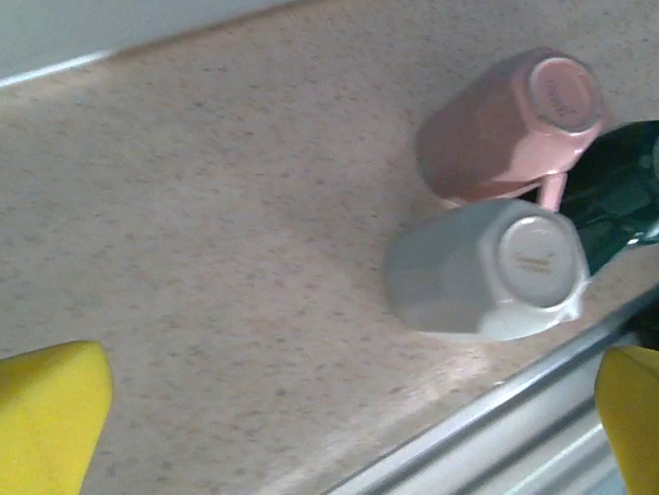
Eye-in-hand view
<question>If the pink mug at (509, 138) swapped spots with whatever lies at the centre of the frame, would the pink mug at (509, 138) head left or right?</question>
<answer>Left.</answer>
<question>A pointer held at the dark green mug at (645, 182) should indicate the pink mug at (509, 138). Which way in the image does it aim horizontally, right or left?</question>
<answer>Left.</answer>
